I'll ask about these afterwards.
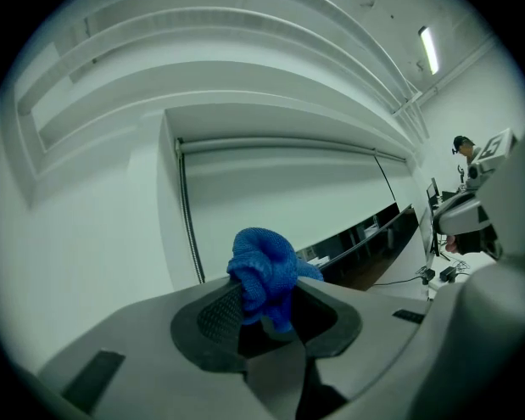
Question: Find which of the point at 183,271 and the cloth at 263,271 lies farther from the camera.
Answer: The point at 183,271.

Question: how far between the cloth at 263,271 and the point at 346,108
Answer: 1245 mm.

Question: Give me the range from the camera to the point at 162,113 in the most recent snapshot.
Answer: 332 mm.

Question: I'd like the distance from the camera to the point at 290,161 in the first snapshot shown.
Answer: 685 mm.

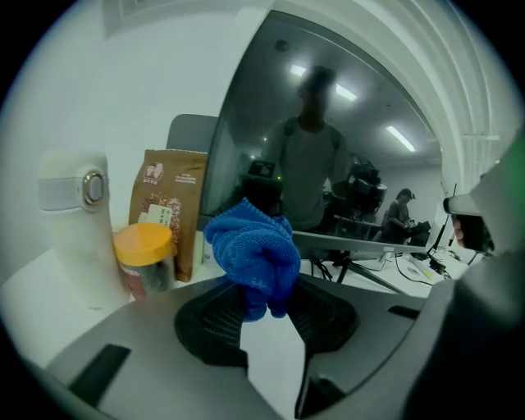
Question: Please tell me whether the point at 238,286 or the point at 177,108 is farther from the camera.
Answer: The point at 177,108.

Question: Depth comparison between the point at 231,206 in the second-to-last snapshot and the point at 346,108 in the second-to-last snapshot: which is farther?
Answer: The point at 346,108 in the second-to-last snapshot.

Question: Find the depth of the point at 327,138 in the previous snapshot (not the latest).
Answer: 793 mm.

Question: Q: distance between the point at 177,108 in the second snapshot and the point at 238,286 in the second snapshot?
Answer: 392 mm.

